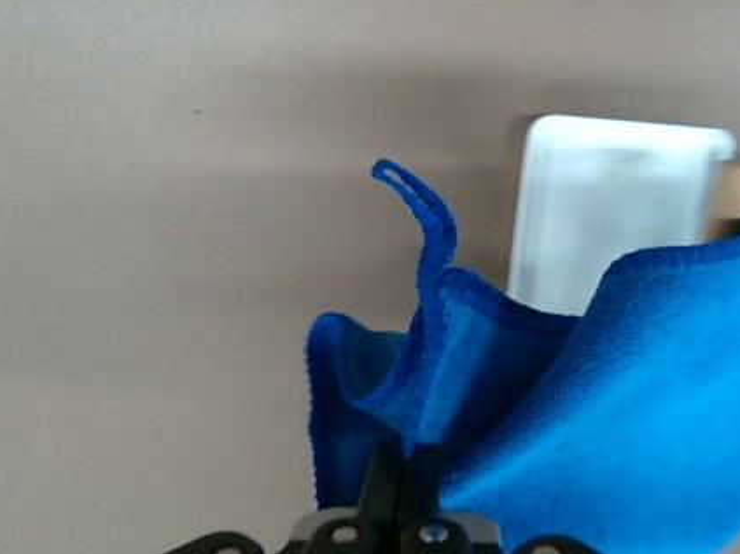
Query: Find which of the surface at (203, 486) and the surface at (394, 117) lies farther from the camera. Tell me briefly.
Result: Probably the surface at (203, 486).
Query: Find which of the surface at (179, 161) and the surface at (691, 540) lies farther from the camera. Tell me briefly.
Result: Probably the surface at (179, 161).
Query: camera to the surface at (251, 287) distance pls
Tell me briefly.
Result: Roughly 0.349 meters.
Query: Where along the depth axis is the surface at (261, 221), counting from the camera? Tell me briefly.
Result: About 0.340 meters from the camera.
Query: What's the depth to the surface at (704, 27)? Tell me briefly.
Result: 0.316 meters.
